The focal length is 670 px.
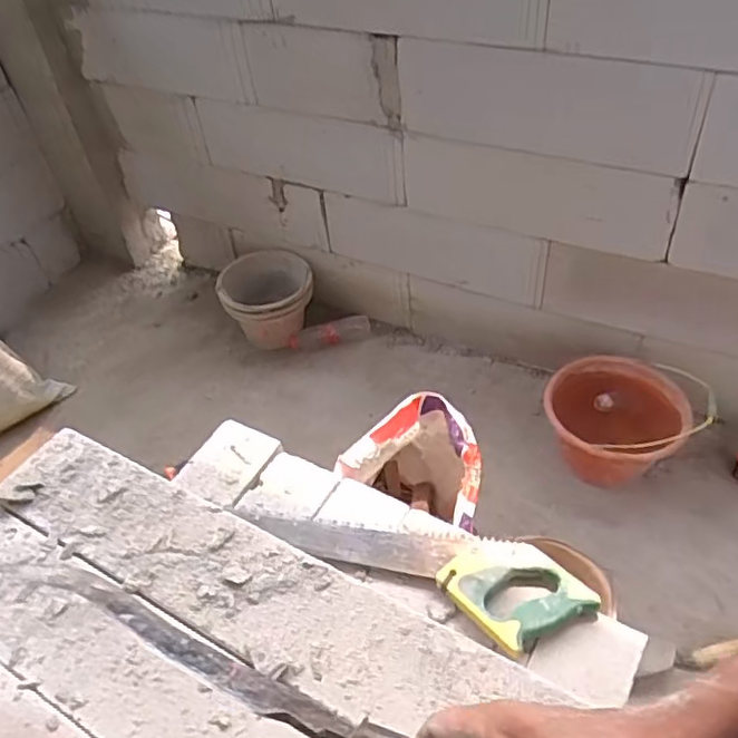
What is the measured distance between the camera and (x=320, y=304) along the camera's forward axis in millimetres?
1956

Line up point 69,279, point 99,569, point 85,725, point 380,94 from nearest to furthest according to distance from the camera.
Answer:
1. point 85,725
2. point 99,569
3. point 380,94
4. point 69,279

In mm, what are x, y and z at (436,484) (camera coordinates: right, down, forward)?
(133, 228, 1329)

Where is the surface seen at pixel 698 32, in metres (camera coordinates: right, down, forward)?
(0.520, -0.531, 1.060)

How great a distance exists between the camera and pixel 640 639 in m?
0.71

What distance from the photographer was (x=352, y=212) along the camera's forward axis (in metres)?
1.70

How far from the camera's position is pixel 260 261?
6.147ft

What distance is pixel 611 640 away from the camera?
70.9cm

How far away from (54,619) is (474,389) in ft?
4.34

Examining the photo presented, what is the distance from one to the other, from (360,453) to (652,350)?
0.85m

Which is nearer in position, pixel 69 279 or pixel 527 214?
pixel 527 214

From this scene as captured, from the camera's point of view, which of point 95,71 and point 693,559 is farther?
point 95,71

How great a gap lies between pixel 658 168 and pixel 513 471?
713 millimetres

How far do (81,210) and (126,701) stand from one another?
1.88m

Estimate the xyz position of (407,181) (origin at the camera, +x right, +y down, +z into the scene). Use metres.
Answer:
(0.089, -0.437, 1.562)

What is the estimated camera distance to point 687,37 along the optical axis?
3.507 feet

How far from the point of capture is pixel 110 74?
1.71 metres

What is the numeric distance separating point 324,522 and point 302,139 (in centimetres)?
104.8

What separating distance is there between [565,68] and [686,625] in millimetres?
1061

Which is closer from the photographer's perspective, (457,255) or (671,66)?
(671,66)

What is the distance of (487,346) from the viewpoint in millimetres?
1791

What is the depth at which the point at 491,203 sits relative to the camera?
4.853ft

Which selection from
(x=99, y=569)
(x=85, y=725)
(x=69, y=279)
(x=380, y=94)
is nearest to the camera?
(x=85, y=725)
